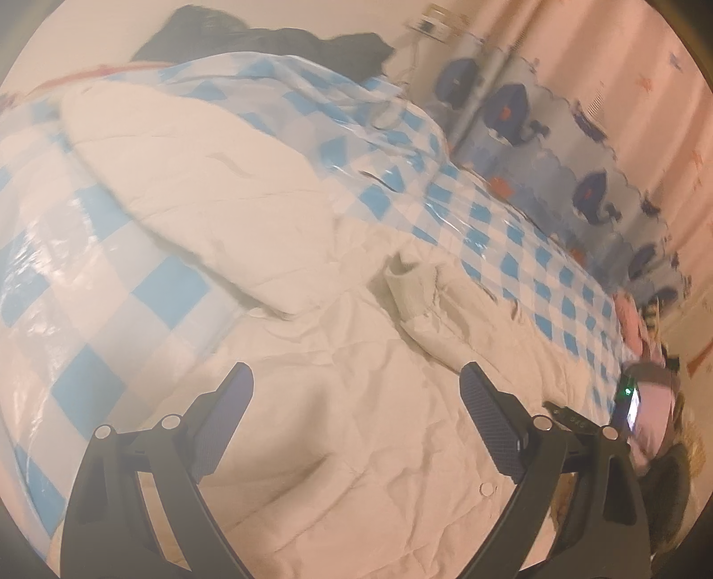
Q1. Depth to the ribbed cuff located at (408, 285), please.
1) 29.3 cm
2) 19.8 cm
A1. 1) 29.3 cm

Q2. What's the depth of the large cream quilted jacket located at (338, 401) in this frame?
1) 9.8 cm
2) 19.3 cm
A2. 2) 19.3 cm

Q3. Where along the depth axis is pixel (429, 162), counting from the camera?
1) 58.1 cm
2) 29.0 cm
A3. 1) 58.1 cm

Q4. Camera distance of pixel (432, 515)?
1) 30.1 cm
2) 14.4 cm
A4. 2) 14.4 cm

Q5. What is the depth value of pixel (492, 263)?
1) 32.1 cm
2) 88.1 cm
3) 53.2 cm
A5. 3) 53.2 cm

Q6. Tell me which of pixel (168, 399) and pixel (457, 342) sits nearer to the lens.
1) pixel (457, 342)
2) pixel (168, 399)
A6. 2) pixel (168, 399)

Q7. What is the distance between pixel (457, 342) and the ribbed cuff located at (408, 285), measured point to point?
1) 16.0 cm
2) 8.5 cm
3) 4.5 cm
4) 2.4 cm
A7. 2) 8.5 cm

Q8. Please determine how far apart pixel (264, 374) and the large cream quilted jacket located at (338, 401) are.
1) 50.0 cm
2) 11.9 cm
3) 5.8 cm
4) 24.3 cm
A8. 3) 5.8 cm

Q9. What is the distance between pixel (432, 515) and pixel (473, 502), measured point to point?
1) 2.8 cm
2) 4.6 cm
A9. 2) 4.6 cm

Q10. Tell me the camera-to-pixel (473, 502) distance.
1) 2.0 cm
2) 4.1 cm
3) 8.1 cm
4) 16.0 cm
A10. 4) 16.0 cm

